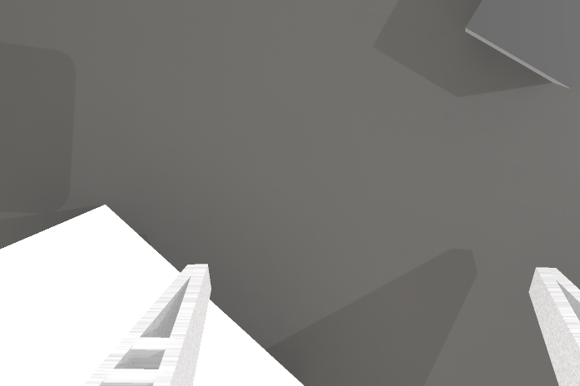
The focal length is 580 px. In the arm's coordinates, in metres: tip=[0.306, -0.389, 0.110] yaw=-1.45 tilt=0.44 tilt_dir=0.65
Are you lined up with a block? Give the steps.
Block: pixel (551, 25)
Where the gripper would land: (386, 240)
Offset right in the picture ≈ 0.032 m
Offset up in the picture ≈ 0.053 m
Picture right, in the arm's axes = (cos(yaw), sin(yaw)) = (cos(-1.45), sin(-1.45)) = (0.121, -0.993)
Picture up, in the arm's axes = (-sin(yaw), cos(yaw)) = (0.993, 0.121)
Move = offset right × picture right + offset up × picture up = 0.032 × (0.121, -0.993) + 0.053 × (0.993, 0.121) = (0.057, -0.025) m
Goal = tip + move = (0.306, -0.389) + (0.057, -0.025) = (0.363, -0.414) m
Length of the move = √(0.057² + (-0.025)²) = 0.062 m
Lined up (within 0.02 m)? 0.062 ≥ 0.02, so no
